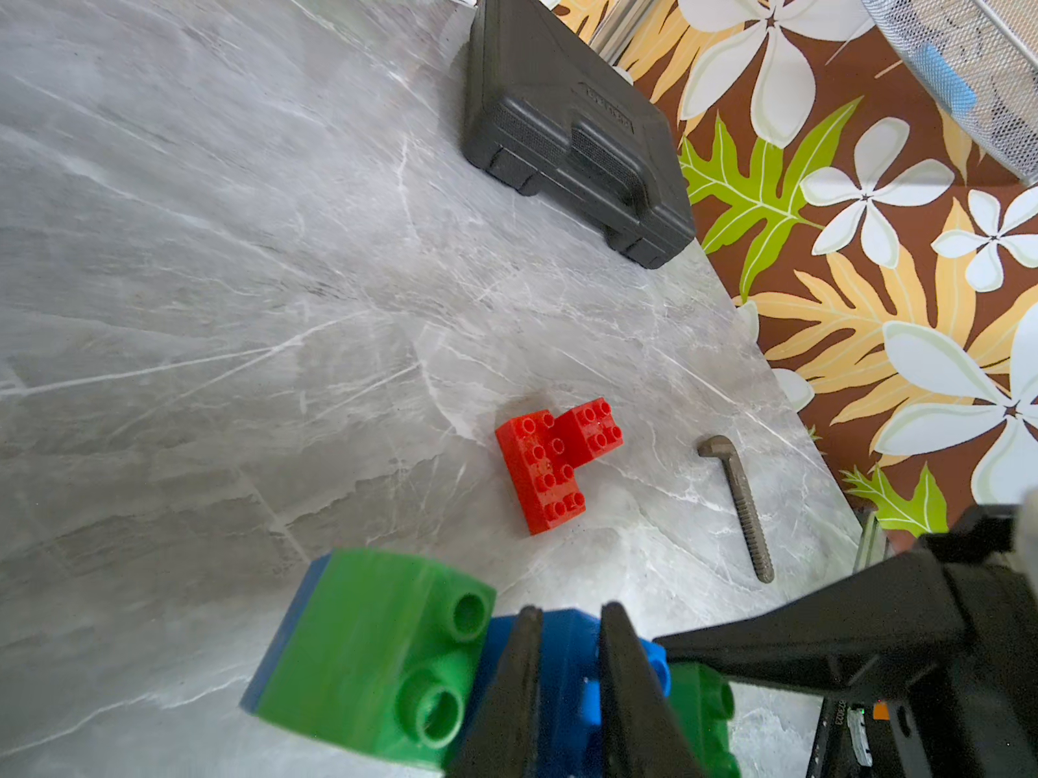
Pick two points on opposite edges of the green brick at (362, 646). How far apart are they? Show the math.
Physical size ≈ 3.9 cm
Opposite edges: (296, 625), (472, 681)
Apparent size = √((472 − 296)² + (681 − 625)²) = 185 px
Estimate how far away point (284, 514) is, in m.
0.19
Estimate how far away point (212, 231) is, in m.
0.21
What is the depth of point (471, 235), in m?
0.33
